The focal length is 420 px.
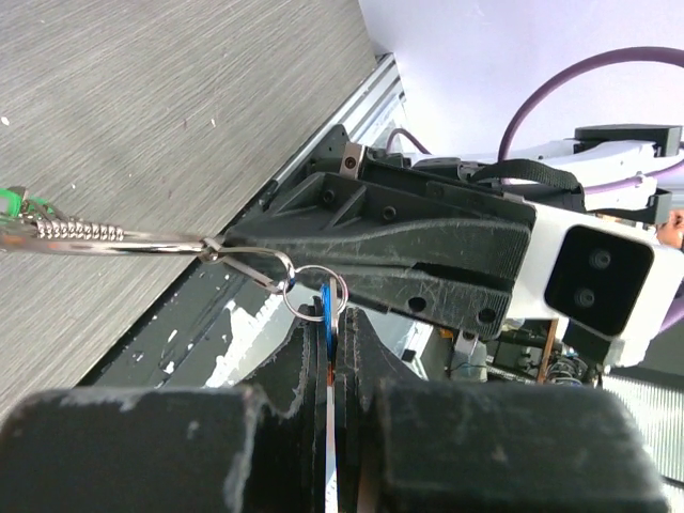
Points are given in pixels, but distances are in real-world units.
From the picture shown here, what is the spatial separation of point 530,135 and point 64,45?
2.202 feet

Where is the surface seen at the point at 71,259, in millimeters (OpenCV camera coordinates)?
(-226, 0, 345)

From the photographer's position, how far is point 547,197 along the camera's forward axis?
0.251m

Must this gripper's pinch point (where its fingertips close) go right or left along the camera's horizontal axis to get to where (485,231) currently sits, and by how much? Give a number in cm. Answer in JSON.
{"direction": "right", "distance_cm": 6.2}

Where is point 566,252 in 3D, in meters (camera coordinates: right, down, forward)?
(0.102, -0.003, 0.191)

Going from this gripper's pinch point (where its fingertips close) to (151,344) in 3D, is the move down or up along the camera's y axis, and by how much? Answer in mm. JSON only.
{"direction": "down", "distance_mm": 67}

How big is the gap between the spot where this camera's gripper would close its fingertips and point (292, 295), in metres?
0.437

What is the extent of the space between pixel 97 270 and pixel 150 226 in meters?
0.062

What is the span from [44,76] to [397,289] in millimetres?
326

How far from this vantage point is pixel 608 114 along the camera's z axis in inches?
24.97

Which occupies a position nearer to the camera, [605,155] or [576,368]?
[605,155]

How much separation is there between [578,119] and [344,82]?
0.376m

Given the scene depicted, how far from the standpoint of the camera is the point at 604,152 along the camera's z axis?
15.35 inches

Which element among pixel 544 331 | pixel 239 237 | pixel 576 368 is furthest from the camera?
pixel 544 331

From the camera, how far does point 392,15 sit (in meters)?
0.665

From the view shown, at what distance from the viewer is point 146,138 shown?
38.8 cm

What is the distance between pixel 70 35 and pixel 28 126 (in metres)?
0.081

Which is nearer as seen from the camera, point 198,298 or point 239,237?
point 239,237

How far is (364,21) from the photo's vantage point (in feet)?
2.158

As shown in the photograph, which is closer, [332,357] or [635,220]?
[332,357]

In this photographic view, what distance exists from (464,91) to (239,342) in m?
0.549

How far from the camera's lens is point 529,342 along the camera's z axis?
3325 millimetres

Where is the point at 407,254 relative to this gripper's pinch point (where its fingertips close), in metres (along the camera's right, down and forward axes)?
(0.029, -0.020, 0.018)

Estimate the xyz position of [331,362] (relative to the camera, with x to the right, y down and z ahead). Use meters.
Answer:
(-0.002, 0.023, 0.092)

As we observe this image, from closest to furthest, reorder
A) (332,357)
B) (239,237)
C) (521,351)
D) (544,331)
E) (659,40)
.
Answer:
(332,357) < (239,237) < (659,40) < (544,331) < (521,351)

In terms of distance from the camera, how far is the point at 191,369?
452 mm

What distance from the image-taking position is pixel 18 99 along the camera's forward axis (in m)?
0.305
